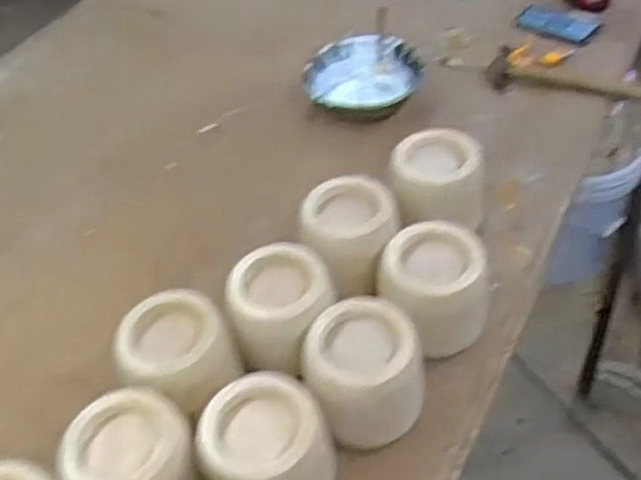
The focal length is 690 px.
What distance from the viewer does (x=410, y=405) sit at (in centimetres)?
77.8

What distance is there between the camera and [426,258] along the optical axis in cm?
82.9

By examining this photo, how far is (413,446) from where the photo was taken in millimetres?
793

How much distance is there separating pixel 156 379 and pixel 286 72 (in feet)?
2.327

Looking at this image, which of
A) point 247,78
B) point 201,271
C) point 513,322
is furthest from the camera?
point 247,78

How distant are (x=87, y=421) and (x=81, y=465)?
0.143 feet

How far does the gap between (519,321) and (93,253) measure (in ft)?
2.063

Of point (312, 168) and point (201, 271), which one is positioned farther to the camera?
point (312, 168)

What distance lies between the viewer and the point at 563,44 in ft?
3.989

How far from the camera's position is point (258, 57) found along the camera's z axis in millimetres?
1315

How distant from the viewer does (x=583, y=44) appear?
1.200 metres

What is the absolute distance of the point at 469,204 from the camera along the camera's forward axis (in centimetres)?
92.1

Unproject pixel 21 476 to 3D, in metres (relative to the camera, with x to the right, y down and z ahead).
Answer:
(-0.301, 0.238, 0.691)

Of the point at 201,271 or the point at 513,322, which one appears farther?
the point at 201,271

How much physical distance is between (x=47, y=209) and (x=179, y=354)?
0.444 metres

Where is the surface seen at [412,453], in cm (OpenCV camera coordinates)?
(10.6, 24.5, 78.9)

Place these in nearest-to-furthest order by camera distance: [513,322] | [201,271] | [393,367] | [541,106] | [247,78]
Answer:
[393,367]
[513,322]
[201,271]
[541,106]
[247,78]

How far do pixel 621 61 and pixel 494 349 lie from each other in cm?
63.9

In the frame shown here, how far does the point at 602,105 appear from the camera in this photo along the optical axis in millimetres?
1168

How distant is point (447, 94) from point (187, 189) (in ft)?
1.535

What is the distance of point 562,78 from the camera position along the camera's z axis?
1181 mm

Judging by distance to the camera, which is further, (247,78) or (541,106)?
(247,78)

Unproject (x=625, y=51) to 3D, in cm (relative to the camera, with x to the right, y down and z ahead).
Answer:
(53.9, -33.2, 121.3)
